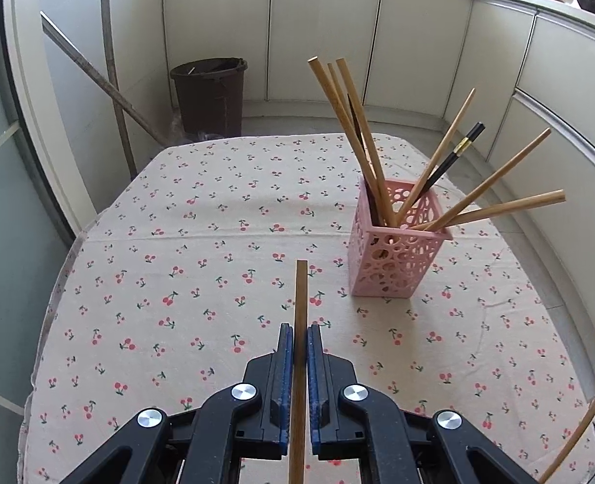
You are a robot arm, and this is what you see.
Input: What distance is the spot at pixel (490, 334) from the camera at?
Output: about 11 in
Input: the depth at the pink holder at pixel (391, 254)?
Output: about 10 in
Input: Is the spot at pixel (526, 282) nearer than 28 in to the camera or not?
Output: yes
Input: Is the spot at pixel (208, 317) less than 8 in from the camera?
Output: no
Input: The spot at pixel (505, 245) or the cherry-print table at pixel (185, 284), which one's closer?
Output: the cherry-print table at pixel (185, 284)
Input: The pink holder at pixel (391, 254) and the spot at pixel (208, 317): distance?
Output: about 7 in
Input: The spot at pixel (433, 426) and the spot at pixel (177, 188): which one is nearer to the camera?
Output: the spot at pixel (433, 426)
